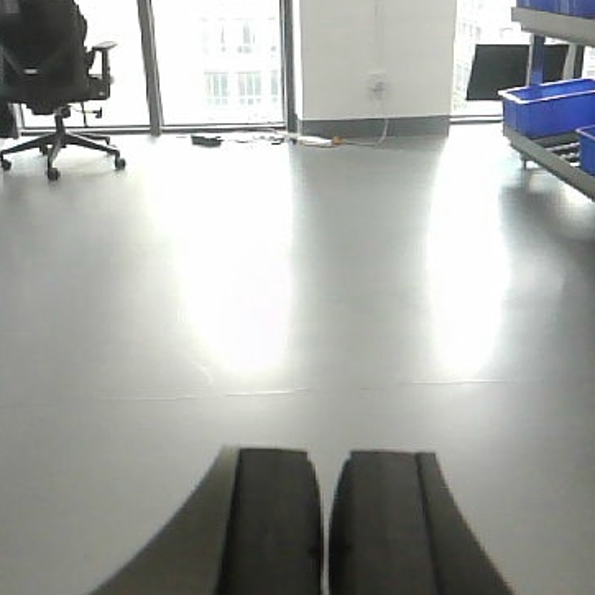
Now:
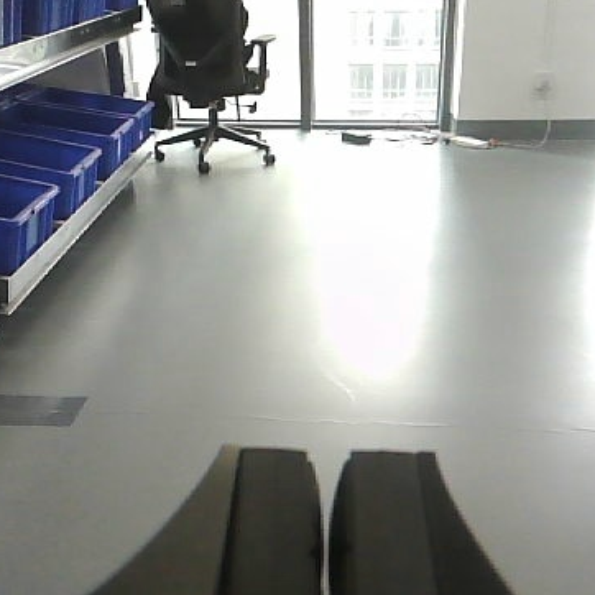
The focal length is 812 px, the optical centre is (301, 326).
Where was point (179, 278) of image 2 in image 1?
[34, 280]
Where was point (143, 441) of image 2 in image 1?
[6, 432]
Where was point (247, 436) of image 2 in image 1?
[111, 417]
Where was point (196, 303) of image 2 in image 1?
[53, 302]
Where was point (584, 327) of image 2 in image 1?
[419, 299]
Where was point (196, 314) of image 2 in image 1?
[53, 312]
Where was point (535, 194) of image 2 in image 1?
[374, 186]
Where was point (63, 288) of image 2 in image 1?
out of view
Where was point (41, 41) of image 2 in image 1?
out of view
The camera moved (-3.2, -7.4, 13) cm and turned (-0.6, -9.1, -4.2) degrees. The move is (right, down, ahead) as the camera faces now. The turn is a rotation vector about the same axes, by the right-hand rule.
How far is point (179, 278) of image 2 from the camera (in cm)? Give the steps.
In image 1: (34, 280)
Lens distortion: small
With the camera's turn undone = (34, 280) rotated by (0.6, 9.1, 4.2) degrees = (175, 259)
Parallax in y = 259 - 278 = -19 px
Pixels from centre = 259 - 326 = -67 px
Depth = (focal length · move down - pixels from centre · move ahead) / parallax = (812 · (-7.4) - (-67) · 13) / (-19) = (-6008.8 - (-871)) / (-19) = -5137.8 / (-19) = 270.4 cm
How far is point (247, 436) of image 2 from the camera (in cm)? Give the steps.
In image 1: (111, 417)
Lens distortion: small
With the camera's turn undone = (111, 417) rotated by (0.6, 9.1, 4.2) degrees = (238, 397)
Parallax in y = 397 - 436 = -39 px
Pixels from centre = 397 - 326 = 71 px
Depth = (focal length · move down - pixels from centre · move ahead) / parallax = (812 · (-7.4) - 71 · 13) / (-39) = (-6008.8 - 923) / (-39) = -6931.8 / (-39) = 177.7 cm
